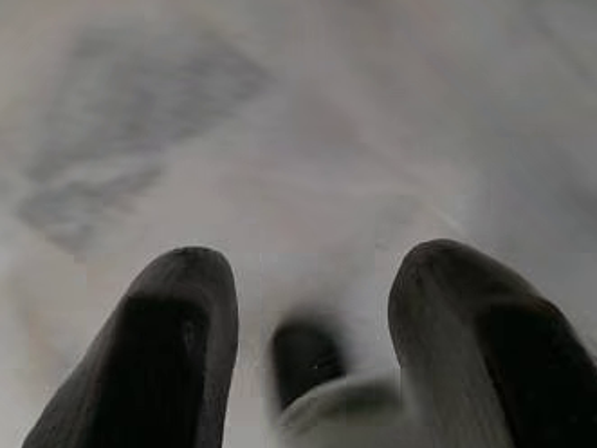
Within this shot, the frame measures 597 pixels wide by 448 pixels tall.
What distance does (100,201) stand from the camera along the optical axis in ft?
2.25

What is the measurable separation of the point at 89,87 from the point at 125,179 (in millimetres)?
101

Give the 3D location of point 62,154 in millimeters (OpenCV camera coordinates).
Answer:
(-226, -66, 692)

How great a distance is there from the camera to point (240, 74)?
2.316ft

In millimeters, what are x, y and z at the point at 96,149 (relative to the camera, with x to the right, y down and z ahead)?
(-193, -71, 692)

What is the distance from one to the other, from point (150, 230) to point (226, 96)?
0.478 feet

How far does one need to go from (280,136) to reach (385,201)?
0.12m

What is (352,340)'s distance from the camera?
0.67 meters

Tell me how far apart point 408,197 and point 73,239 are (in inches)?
12.43

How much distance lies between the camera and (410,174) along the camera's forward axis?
27.61 inches

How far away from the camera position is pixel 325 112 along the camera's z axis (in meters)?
0.70

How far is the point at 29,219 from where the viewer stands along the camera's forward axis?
2.238 ft

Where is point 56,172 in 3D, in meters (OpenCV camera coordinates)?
(-0.230, -0.048, 0.689)

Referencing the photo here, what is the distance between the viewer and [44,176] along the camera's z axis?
689 millimetres

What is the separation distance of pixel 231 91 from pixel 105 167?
0.14 meters

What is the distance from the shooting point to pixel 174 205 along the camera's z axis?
0.68m

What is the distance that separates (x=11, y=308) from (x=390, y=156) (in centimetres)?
38.1

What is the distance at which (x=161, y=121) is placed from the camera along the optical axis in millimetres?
695
